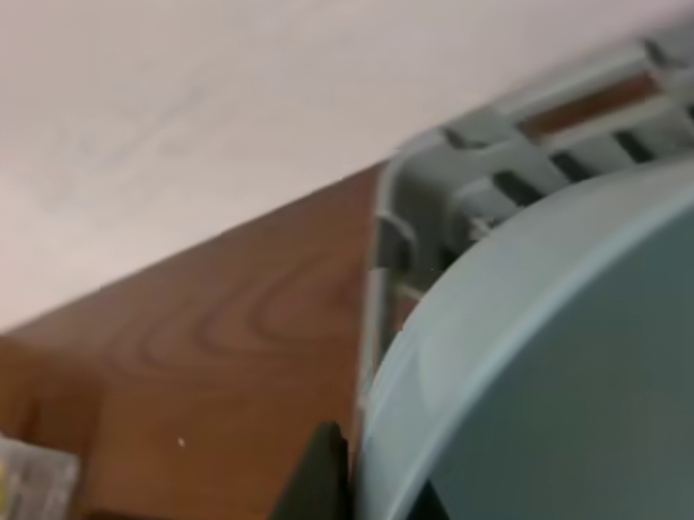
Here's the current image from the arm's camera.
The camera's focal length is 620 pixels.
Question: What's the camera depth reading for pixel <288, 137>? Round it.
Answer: 18 inches

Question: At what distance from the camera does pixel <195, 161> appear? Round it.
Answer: 20 inches

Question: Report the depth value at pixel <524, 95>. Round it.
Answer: 11 inches

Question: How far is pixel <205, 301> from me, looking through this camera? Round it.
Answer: 24 inches

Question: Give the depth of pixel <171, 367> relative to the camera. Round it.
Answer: 24 inches

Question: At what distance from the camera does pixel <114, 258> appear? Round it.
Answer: 29 inches

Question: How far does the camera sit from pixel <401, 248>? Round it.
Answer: 12 inches

